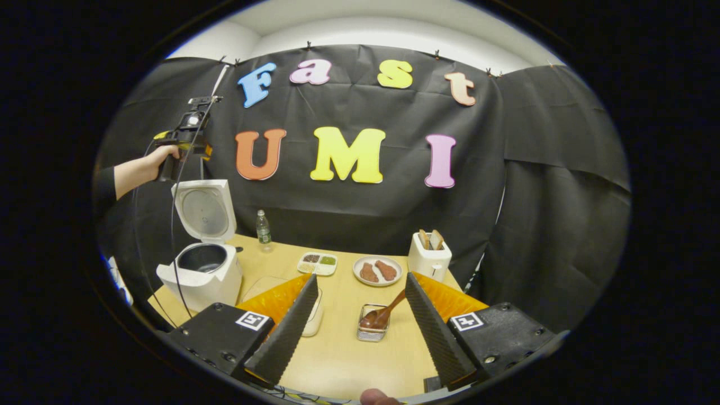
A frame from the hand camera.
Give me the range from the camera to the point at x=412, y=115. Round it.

32 inches.

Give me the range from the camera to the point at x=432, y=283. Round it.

5 inches.

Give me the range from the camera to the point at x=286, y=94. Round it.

30 inches.

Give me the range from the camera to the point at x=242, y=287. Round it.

19 inches.

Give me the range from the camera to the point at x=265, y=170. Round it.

33 inches.

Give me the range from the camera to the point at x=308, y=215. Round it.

36 inches.

